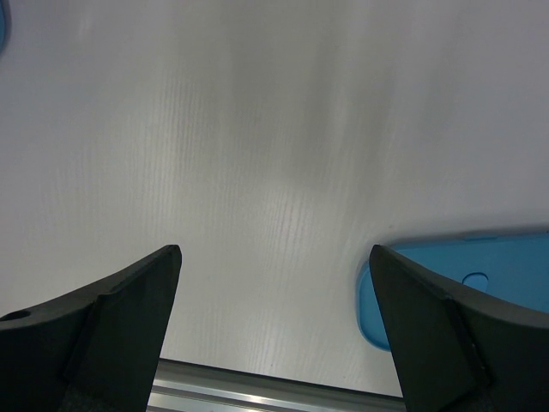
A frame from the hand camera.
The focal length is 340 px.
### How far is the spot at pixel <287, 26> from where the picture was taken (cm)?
21.0 cm

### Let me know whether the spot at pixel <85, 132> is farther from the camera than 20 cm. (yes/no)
Yes

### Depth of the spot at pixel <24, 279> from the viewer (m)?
0.289 m

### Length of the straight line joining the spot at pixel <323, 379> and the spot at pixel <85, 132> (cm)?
29.2 cm

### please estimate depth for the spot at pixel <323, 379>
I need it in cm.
31.4 cm

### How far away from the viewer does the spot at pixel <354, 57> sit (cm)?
21.5 cm

